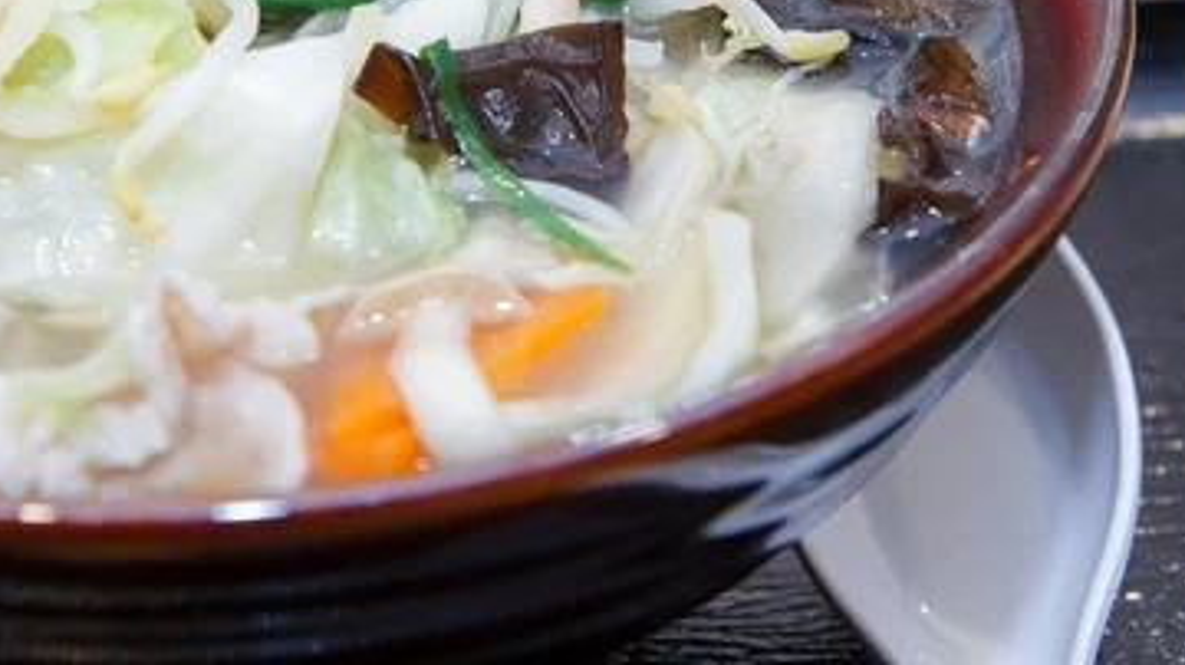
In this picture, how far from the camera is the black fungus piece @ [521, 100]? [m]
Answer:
Around 0.338 m.
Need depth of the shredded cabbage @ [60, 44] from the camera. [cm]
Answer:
Roughly 33.7 cm from the viewpoint.
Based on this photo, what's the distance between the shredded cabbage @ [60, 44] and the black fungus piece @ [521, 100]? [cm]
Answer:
Straight line: 5.4 cm.
